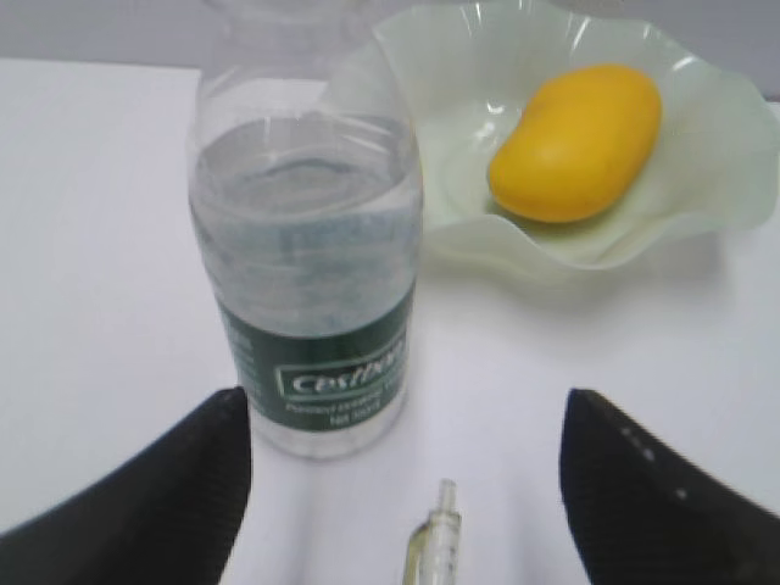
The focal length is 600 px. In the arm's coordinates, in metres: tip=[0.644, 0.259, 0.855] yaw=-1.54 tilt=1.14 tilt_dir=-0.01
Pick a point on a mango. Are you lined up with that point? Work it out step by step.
Mango: pixel (574, 144)
Spot straight below the gripper: (375, 575)
Offset right in the picture ≈ 0.081 m
Offset up in the picture ≈ 0.164 m
Picture right, in the arm's axes = (cos(yaw), sin(yaw)) = (cos(-1.54), sin(-1.54)) = (0.031, -1.000)
Picture up, in the arm's axes = (-sin(yaw), cos(yaw)) = (1.000, 0.031)
Move = offset right × picture right + offset up × picture up = 0.081 × (0.031, -1.000) + 0.164 × (1.000, 0.031) = (0.167, -0.076) m
New position = tip + move = (0.644, 0.259) + (0.167, -0.076) = (0.811, 0.183) m
Distance to move = √(0.167² + (-0.076)²) = 0.183 m
Lined up (within 0.02 m)? 0.183 ≥ 0.02, so no
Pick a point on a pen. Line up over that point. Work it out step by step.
Pen: pixel (429, 550)
Spot straight below the gripper: (375, 575)
Offset right in the picture ≈ 0.016 m
Offset up in the picture ≈ 0.006 m
Picture right, in the arm's axes = (cos(yaw), sin(yaw)) = (cos(-1.54), sin(-1.54)) = (0.031, -1.000)
Picture up, in the arm's axes = (-sin(yaw), cos(yaw)) = (1.000, 0.031)
Move = offset right × picture right + offset up × picture up = 0.016 × (0.031, -1.000) + 0.006 × (1.000, 0.031) = (0.006, -0.016) m
New position = tip + move = (0.644, 0.259) + (0.006, -0.016) = (0.650, 0.243) m
Distance to move = √(0.006² + (-0.016)²) = 0.017 m
Lined up before moving (within 0.02 m)? 0.017 < 0.02, so yes
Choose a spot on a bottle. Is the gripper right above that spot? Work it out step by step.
Bottle: pixel (304, 268)
Spot straight below the gripper: (375, 575)
Offset right in the picture ≈ -0.023 m
Offset up in the picture ≈ 0.035 m
Picture right, in the arm's axes = (cos(yaw), sin(yaw)) = (cos(-1.54), sin(-1.54)) = (0.031, -1.000)
Picture up, in the arm's axes = (-sin(yaw), cos(yaw)) = (1.000, 0.031)
Move = offset right × picture right + offset up × picture up = -0.023 × (0.031, -1.000) + 0.035 × (1.000, 0.031) = (0.034, 0.024) m
New position = tip + move = (0.644, 0.259) + (0.034, 0.024) = (0.678, 0.283) m
Distance to move = √(0.034² + 0.024²) = 0.042 m
Lined up (within 0.02 m)? 0.042 ≥ 0.02, so no
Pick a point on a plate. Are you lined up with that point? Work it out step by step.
Plate: pixel (720, 170)
Spot straight below the gripper: (375, 575)
Offset right in the picture ≈ 0.152 m
Offset up in the picture ≈ 0.164 m
Picture right, in the arm's axes = (cos(yaw), sin(yaw)) = (cos(-1.54), sin(-1.54)) = (0.031, -1.000)
Picture up, in the arm's axes = (-sin(yaw), cos(yaw)) = (1.000, 0.031)
Move = offset right × picture right + offset up × picture up = 0.152 × (0.031, -1.000) + 0.164 × (1.000, 0.031) = (0.169, -0.147) m
New position = tip + move = (0.644, 0.259) + (0.169, -0.147) = (0.813, 0.112) m
Distance to move = √(0.169² + (-0.147)²) = 0.224 m
Lined up (within 0.02 m)? 0.224 ≥ 0.02, so no
